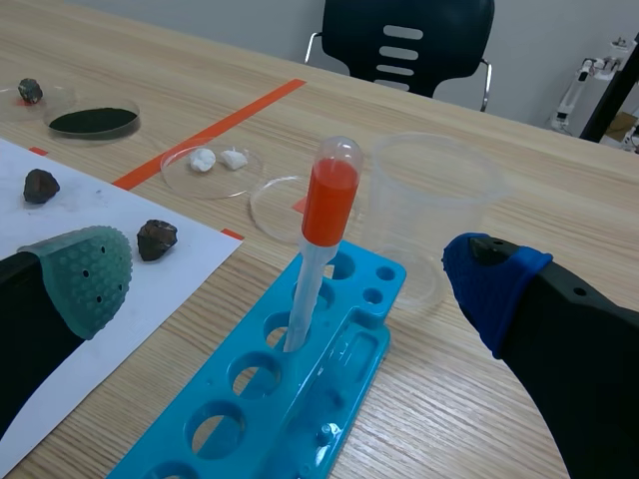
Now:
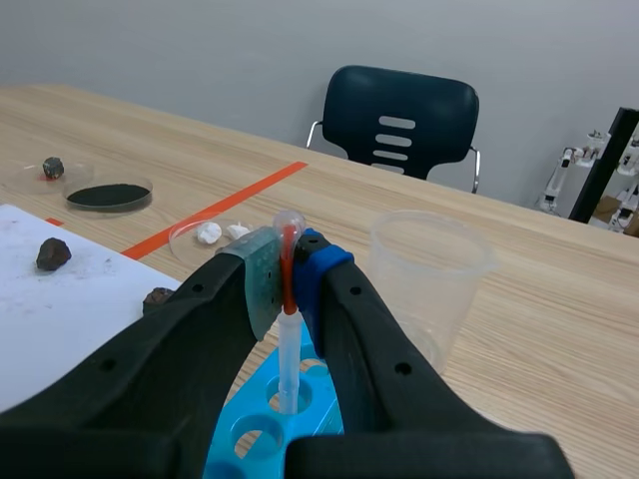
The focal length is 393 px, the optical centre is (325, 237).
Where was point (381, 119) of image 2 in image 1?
[386, 29]
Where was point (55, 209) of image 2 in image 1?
[37, 137]
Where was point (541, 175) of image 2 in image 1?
[556, 90]
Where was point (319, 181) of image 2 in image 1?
[318, 100]
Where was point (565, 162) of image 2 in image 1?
[583, 75]
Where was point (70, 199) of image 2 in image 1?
[52, 125]
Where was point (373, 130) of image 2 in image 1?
[377, 41]
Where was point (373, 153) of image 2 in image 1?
[377, 68]
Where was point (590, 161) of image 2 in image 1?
[610, 73]
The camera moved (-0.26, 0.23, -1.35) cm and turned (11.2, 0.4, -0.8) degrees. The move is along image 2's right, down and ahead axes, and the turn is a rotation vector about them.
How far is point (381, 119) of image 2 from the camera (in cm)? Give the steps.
In image 1: (386, 29)
Lens distortion: small
Without the rotation = (386, 29) rotated by (-11.2, -0.4, 0.8) degrees = (381, 120)
Shift in y = 120 - 119 = 1 px, too small to triangulate
Depth ≈ 120.1 cm
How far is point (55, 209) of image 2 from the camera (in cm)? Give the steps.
In image 1: (37, 137)
Lens distortion: small
Without the rotation = (37, 137) rotated by (-11.2, -0.4, 0.8) degrees = (43, 212)
Shift in x = 43 - 55 = -12 px
Pixels from centre = 43 - 325 = -282 px
Depth = (focal length * move right - pixels from centre * move ahead) / shift = (393 * (-0.26) - (-282) * (-1.35)) / (-12) = (-102.18 - 380.7) / (-12) = -482.88 / (-12) = 40.2 cm
